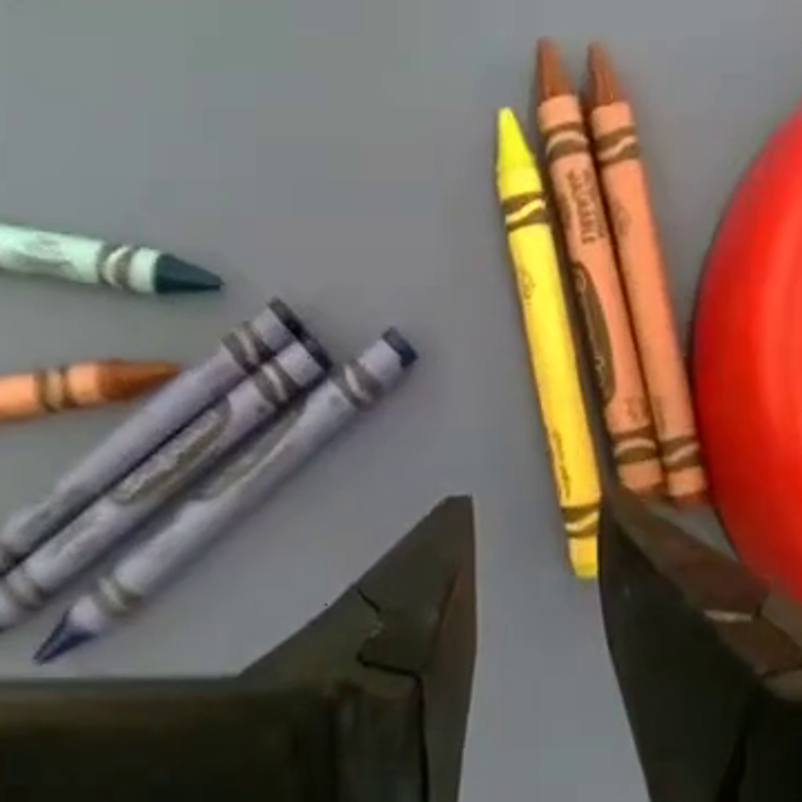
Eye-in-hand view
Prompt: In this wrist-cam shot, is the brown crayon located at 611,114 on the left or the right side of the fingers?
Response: Right.

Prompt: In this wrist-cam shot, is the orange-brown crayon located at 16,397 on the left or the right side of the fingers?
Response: Left.

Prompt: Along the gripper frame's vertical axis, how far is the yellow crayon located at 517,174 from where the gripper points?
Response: Up: 5 cm.

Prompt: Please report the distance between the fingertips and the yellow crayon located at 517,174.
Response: 7 cm.

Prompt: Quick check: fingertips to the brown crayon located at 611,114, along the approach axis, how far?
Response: 5 cm.

